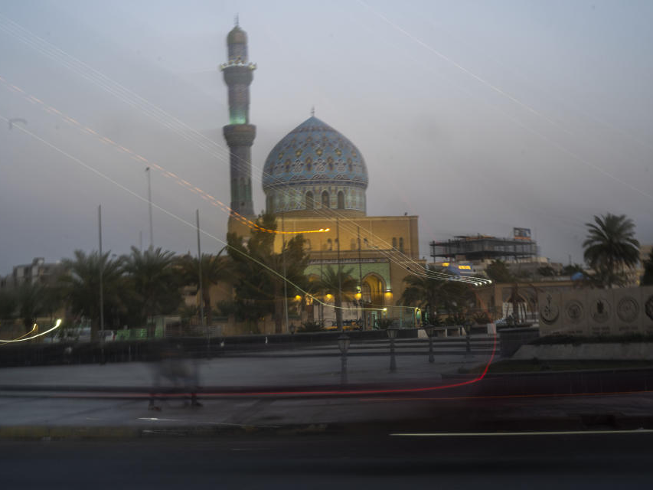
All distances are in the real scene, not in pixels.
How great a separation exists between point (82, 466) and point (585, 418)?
5139mm

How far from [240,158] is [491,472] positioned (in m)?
51.7

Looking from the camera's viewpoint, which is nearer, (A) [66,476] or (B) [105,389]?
(A) [66,476]

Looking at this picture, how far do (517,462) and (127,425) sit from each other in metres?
4.66

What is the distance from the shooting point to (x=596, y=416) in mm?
7925

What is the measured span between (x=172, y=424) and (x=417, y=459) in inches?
136

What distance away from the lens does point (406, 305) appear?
4440 cm

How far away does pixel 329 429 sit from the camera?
8094 mm

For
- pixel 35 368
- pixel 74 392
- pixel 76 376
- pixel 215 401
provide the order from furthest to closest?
pixel 35 368 → pixel 76 376 → pixel 74 392 → pixel 215 401

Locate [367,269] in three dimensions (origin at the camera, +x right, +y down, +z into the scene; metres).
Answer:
(2.73, 1.62, 49.46)

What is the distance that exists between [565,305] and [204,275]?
23.7 meters

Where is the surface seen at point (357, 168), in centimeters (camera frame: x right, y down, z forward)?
(237, -580, 5547)

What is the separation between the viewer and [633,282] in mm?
56461

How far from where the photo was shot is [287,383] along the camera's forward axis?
1301 cm

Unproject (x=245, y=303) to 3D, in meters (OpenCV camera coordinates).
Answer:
(-4.18, 3.02, 38.01)

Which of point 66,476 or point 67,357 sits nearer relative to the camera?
point 66,476

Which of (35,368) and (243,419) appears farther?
(35,368)

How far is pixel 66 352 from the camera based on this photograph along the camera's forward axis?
21.0m

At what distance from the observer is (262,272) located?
3680 centimetres

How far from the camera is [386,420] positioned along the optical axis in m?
8.30

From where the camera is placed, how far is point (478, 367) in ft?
44.5

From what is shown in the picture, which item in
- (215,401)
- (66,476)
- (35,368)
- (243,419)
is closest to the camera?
(66,476)

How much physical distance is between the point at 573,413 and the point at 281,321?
29.5 metres
